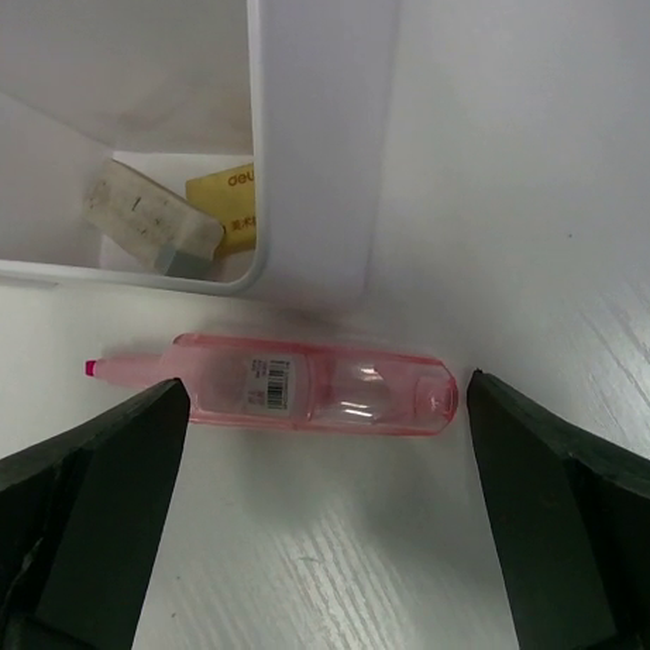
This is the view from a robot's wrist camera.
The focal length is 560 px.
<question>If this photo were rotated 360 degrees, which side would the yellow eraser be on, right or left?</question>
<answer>left</answer>
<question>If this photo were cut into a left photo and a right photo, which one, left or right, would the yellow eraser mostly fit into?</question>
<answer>left</answer>
